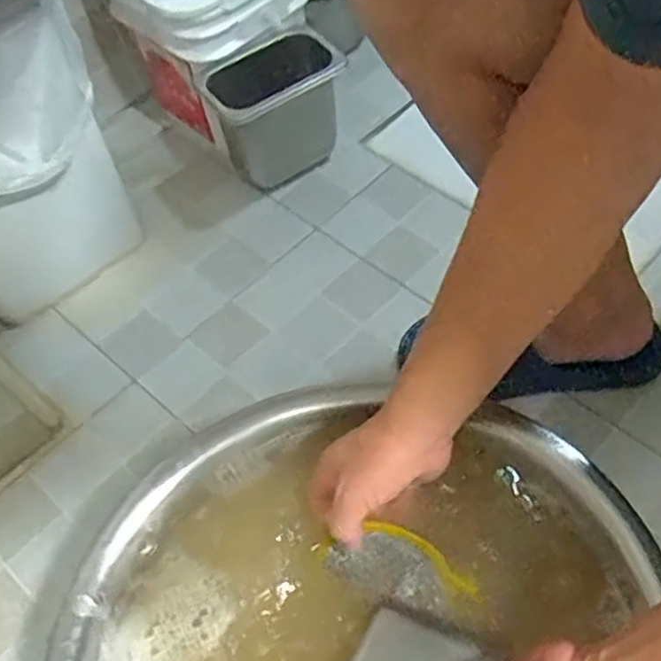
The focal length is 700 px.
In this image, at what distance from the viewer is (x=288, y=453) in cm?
59.1

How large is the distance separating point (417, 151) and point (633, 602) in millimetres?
675

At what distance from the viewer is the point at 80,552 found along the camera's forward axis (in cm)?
68.6

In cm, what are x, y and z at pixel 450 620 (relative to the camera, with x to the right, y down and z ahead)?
(9.2, 22.1, 50.3)

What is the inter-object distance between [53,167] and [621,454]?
645 mm

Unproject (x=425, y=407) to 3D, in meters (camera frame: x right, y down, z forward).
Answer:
(0.067, 0.054, 0.478)

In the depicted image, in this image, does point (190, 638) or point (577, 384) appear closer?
point (190, 638)

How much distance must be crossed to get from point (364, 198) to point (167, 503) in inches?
20.19

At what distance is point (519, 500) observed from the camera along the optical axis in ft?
1.84

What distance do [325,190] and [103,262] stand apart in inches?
11.65

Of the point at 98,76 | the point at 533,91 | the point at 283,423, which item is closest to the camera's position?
the point at 533,91

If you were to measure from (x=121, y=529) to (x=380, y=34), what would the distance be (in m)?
0.41

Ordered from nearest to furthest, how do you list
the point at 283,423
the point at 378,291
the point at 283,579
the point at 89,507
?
the point at 283,579, the point at 283,423, the point at 89,507, the point at 378,291

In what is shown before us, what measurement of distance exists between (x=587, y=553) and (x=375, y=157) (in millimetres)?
629

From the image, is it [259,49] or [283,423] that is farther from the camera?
[259,49]

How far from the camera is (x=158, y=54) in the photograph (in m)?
0.89

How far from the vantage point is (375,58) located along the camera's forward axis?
3.468 feet

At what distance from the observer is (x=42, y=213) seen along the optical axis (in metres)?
0.80

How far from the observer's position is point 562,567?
517 mm

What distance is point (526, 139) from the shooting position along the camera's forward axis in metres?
0.43

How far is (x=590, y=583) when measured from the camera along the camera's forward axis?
50.2 centimetres

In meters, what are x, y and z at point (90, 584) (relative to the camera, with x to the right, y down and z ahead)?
(-0.189, 0.202, 0.544)

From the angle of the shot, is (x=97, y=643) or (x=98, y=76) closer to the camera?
(x=97, y=643)
